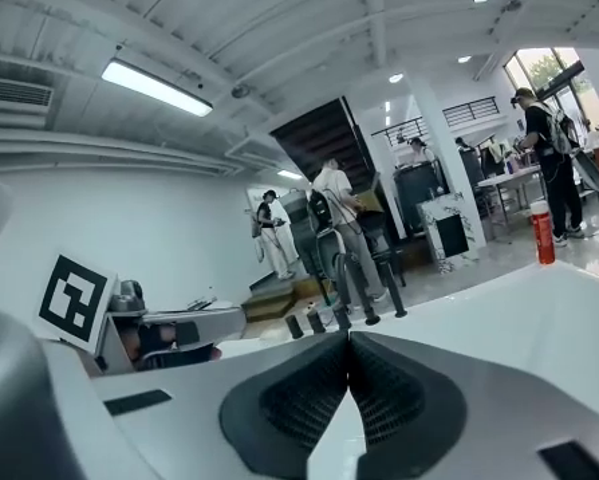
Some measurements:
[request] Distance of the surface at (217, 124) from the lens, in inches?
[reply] around 127.1 in
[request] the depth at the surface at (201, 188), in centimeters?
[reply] around 408.0 cm
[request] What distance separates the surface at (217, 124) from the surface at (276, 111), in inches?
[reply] around 41.5 in
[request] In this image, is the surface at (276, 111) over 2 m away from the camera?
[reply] yes
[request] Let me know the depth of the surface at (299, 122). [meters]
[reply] around 3.591 m
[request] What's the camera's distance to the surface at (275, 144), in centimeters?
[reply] around 420.5 cm
